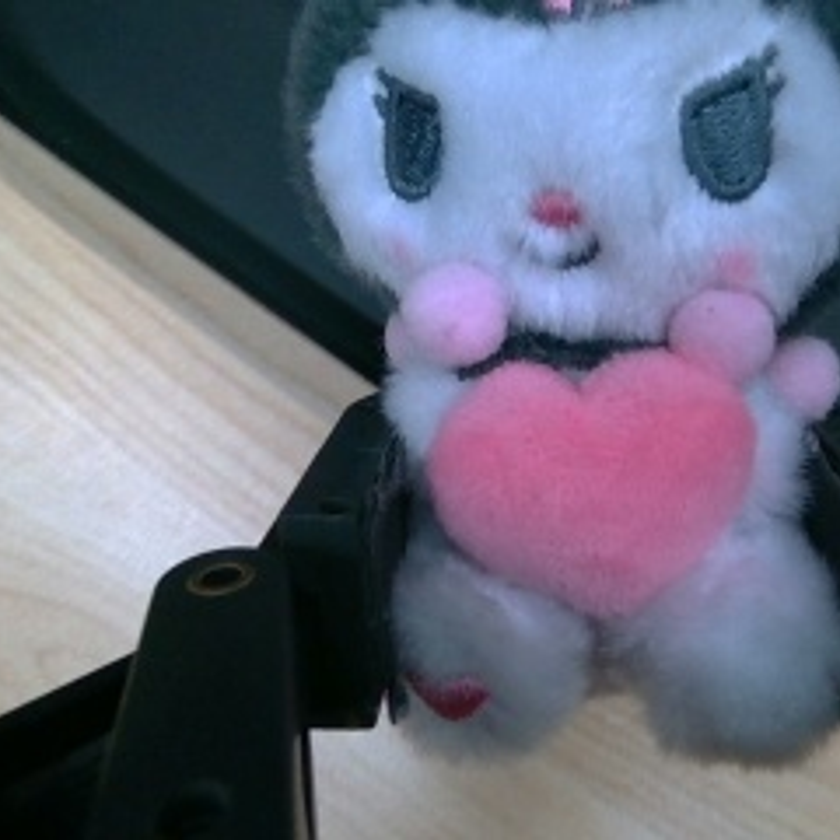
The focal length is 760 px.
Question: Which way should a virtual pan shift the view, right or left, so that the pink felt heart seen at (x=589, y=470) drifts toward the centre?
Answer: right

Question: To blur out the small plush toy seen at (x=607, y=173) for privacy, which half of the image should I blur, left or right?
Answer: right

